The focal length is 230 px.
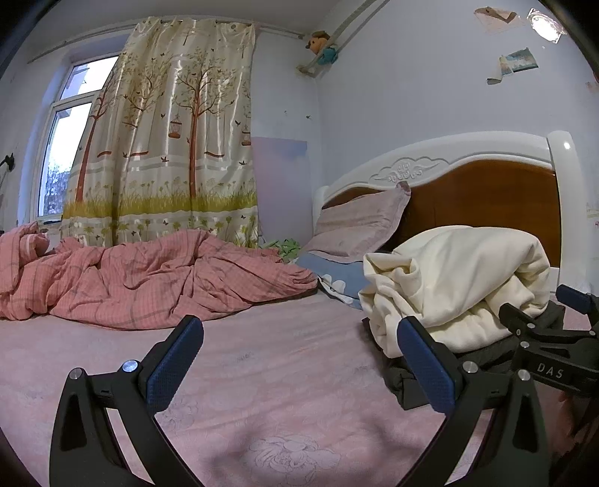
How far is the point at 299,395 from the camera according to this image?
23.9 cm

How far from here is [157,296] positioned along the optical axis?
0.466 m

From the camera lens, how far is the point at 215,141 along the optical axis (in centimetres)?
116.3

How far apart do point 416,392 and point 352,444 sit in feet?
0.318

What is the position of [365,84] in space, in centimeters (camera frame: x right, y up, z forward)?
(39.4, 96.7, 104.7)

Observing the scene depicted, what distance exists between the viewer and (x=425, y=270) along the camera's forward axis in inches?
9.97

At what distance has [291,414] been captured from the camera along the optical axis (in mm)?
204

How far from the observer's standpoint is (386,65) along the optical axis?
87.3 cm

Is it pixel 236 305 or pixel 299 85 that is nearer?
pixel 236 305

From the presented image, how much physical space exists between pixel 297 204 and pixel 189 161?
2.396 feet

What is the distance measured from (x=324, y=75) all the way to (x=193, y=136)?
108.3 centimetres

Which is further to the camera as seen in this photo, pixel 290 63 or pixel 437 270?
pixel 290 63

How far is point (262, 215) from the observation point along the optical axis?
138.6cm

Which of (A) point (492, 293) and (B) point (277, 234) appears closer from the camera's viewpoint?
(A) point (492, 293)

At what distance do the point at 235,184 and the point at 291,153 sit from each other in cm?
48.0

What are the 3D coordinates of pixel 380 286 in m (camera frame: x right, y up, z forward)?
(0.099, -0.042, 0.262)

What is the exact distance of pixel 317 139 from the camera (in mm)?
1539
